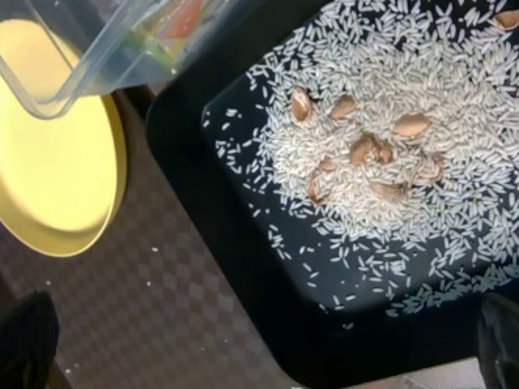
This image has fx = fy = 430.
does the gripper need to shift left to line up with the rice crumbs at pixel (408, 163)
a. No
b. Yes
a. No

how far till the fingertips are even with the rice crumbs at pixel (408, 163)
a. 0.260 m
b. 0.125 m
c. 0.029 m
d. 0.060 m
b. 0.125 m

